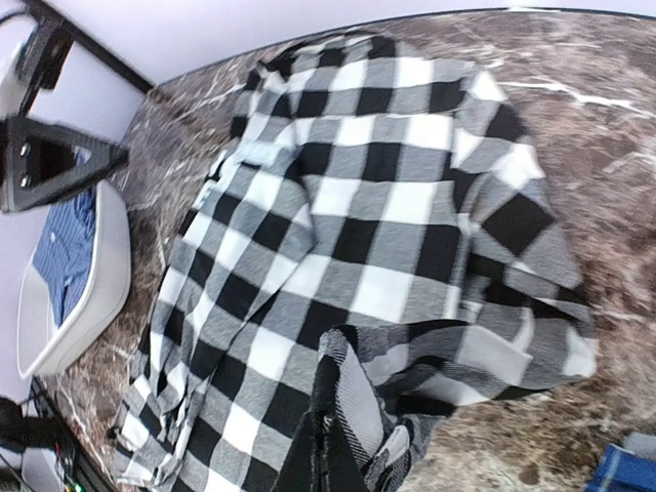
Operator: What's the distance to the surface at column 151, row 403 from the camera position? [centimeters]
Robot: Its depth is about 33.2 cm.
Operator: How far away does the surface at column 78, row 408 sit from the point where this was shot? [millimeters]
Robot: Its depth is about 439 mm.
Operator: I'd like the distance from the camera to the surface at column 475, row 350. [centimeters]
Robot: Somewhere near 20.7 cm.
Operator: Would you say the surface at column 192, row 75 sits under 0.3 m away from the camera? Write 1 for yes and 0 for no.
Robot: 0
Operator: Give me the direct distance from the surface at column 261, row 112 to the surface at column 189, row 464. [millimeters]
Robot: Around 408 mm, point to point.
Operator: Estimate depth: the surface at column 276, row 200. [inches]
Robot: It's about 13.7 in away.
